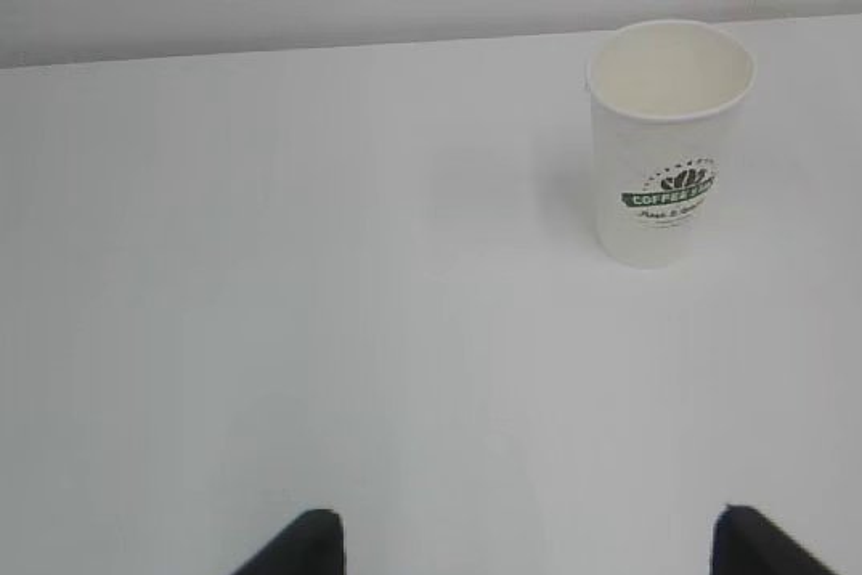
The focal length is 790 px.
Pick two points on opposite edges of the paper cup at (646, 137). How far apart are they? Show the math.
Actual span ≈ 7.6 cm
Opposite edges: (591, 120), (724, 162)
Span in the image = √((724 - 591)² + (162 - 120)²) = 139 px
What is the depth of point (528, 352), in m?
0.440
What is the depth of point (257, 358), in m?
0.441
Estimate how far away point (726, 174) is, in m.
0.526
